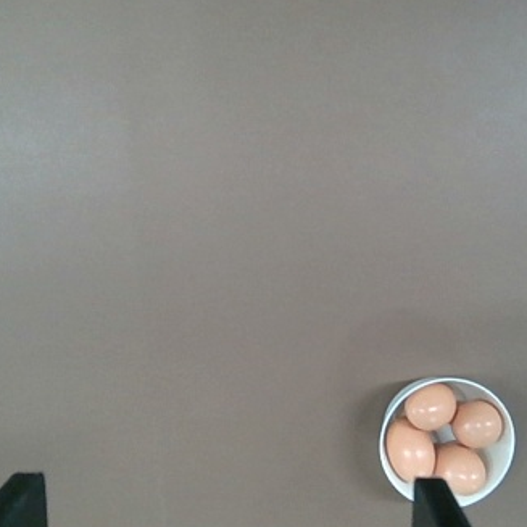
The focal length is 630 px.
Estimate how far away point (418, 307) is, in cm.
57.4
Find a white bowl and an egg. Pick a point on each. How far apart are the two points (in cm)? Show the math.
White bowl: at (495, 455), depth ~ 54.6 cm
Egg: at (431, 405), depth ~ 53.5 cm
Gap across the image ~ 7.6 cm
Depth gap = 54.6 - 53.5 = 1.1 cm
Straight-line distance = sqrt(gap across the image**2 + depth gap**2) = sqrt(7.6**2 + 1.1**2) = 7.7 cm
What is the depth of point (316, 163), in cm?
56.1
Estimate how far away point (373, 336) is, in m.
0.576
